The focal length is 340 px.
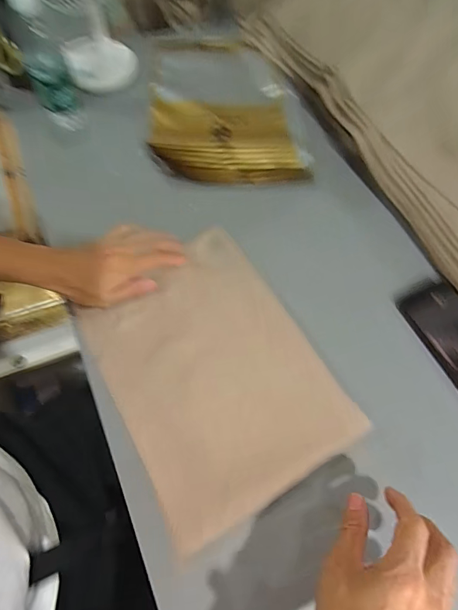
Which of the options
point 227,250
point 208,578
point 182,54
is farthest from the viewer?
point 182,54

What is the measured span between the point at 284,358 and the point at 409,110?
1.467 feet

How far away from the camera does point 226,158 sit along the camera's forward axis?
0.537 meters

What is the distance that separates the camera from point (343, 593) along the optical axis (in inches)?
9.36

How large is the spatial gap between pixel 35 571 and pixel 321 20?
3.729 ft

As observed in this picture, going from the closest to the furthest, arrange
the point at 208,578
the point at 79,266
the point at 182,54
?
the point at 208,578 < the point at 79,266 < the point at 182,54

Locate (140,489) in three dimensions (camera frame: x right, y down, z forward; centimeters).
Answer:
(-8.6, 18.0, 33.1)

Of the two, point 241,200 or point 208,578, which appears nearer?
point 208,578

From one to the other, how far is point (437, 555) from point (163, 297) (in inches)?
14.09

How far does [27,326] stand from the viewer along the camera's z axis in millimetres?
761

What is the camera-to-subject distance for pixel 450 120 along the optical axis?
19.63 inches

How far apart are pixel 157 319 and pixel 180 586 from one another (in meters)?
0.265

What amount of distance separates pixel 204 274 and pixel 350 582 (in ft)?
1.095

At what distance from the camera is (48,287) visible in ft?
1.295

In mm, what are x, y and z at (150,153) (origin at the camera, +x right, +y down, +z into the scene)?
(-126, -243, 543)

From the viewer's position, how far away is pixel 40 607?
0.341 meters

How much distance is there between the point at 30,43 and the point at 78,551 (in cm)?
68.1

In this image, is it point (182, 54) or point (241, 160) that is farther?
point (182, 54)

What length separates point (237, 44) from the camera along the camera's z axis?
70.7 cm

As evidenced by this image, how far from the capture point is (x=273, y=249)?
548 millimetres

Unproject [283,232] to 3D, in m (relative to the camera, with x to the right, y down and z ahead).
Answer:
(0.086, -0.115, 0.542)

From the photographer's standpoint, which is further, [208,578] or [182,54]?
[182,54]

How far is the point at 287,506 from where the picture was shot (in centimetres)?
34.0
